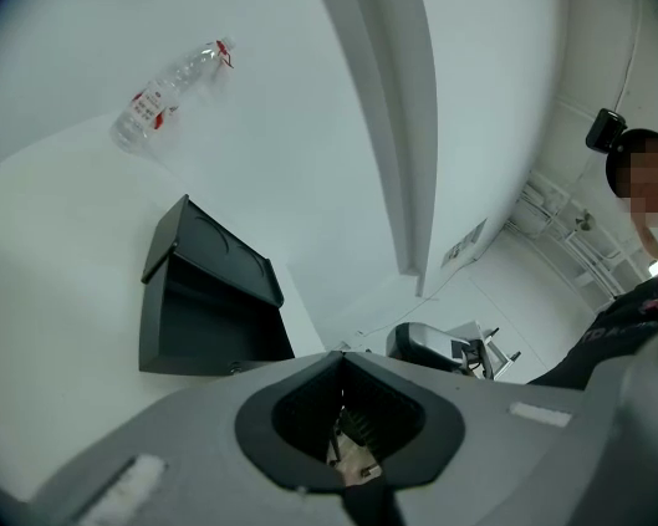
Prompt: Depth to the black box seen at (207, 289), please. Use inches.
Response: 10.4 inches

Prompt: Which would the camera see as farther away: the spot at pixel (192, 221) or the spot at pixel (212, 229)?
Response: The spot at pixel (212, 229)

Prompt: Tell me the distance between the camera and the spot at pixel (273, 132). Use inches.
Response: 17.2 inches

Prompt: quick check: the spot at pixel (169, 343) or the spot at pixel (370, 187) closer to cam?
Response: The spot at pixel (169, 343)

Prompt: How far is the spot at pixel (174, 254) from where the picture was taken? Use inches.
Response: 7.6 inches

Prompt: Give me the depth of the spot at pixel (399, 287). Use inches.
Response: 66.6 inches

